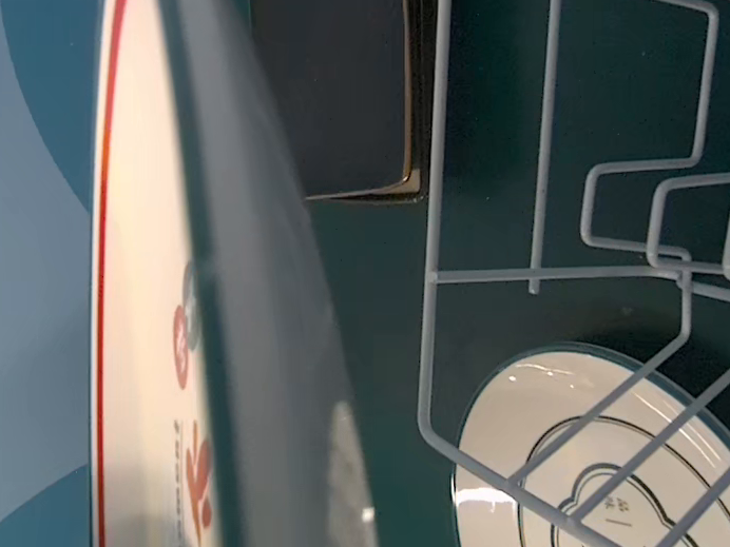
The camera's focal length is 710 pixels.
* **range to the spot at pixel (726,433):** 29.9 cm
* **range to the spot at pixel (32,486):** 75.2 cm
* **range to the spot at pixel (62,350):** 74.9 cm
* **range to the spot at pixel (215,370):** 8.4 cm
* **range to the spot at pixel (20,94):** 68.6 cm
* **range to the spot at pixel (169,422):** 17.6 cm
